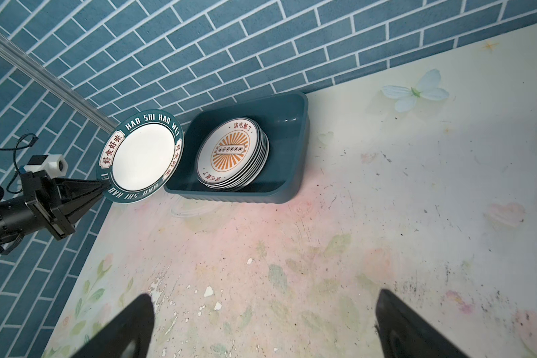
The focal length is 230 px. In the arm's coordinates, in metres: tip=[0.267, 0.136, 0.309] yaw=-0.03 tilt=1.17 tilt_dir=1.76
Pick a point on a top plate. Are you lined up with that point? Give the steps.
Top plate: at (139, 156)
Going straight down, the gripper lands at: (358, 340)
Offset right in the image ≈ -0.302 m
Offset up in the image ≈ 0.271 m
Image right, in the arm's axes = (cos(yaw), sin(yaw)) = (cos(-0.03), sin(-0.03)) = (1.000, -0.030)
Image up, in the arm's axes = (-sin(yaw), cos(yaw)) = (0.030, 1.000)
Move = offset right × image right + offset up × image up = -0.302 × (1.000, -0.030) + 0.271 × (0.030, 1.000) = (-0.294, 0.280) m
New position = tip + move = (0.267, 0.136) + (-0.294, 0.280) = (-0.027, 0.416) m
Length of the move = √((-0.294)² + 0.280²) = 0.406 m
Lined up (within 0.02 m)? 0.406 ≥ 0.02, so no
